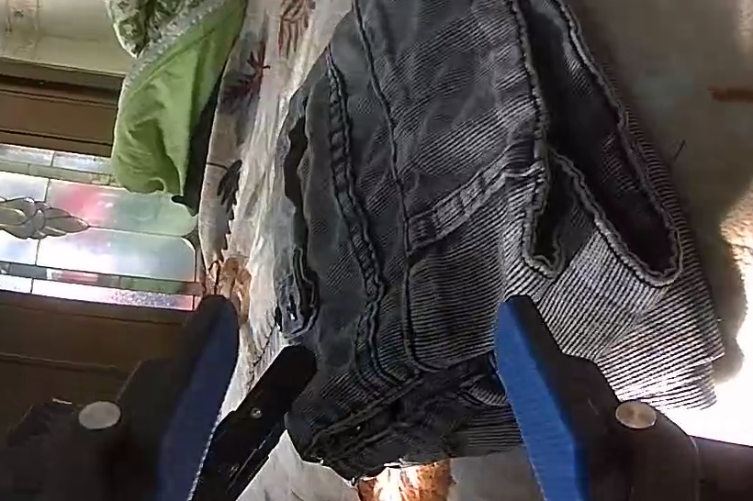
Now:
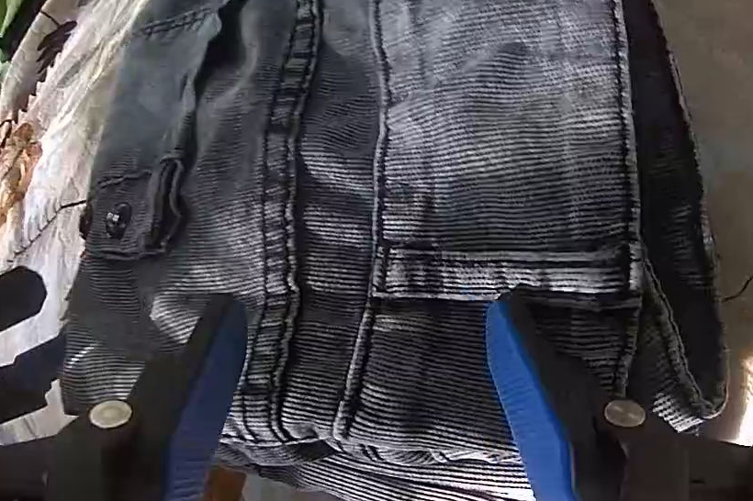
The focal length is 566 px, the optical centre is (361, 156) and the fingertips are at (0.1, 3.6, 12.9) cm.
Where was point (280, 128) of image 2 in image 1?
[342, 187]
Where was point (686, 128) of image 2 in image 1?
[590, 71]
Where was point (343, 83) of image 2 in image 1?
[368, 132]
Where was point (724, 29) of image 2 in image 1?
out of view
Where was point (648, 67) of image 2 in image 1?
[555, 35]
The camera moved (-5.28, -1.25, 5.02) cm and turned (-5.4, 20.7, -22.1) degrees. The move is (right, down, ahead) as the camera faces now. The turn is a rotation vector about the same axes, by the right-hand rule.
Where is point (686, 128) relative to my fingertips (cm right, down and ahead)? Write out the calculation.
Match in image 1: (590, 71)
Lens distortion: noticeable, but triangulation still works here
With the camera's turn undone = (590, 71) rotated by (5.4, -20.7, 22.1) degrees = (403, 75)
Disparity in x = 403 - 686 = -283 px
Pixels from centre = 403 - 361 = 42 px
Depth = (focal length × move right - pixels from centre × move ahead) / disparity = (566 × (-5.28) - 42 × 5.02) / (-283) = (-2988.48 - 210.84) / (-283) = -3199.32 / (-283) = 11.3 cm
Right of the camera ≈ 7.4 cm
Down from the camera ≈ -0.6 cm
Offset = (right, down, depth) - fingertips = (7.4, -0.6, 11.3) - (0.1, 3.6, 12.9) = (7.3, -4.2, -1.6) cm
Between the fingers? no
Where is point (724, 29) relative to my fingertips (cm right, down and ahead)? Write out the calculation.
Match in image 1: out of view, so can't triangulate
Depth by eye ≈ 13.4 cm
Right of the camera ≈ 10.4 cm
Down from the camera ≈ -3.6 cm
Offset = (right, down, depth) - fingertips = (10.4, -3.6, 13.4) - (0.1, 3.6, 12.9) = (10.3, -7.2, 0.5) cm
Between the fingers? no
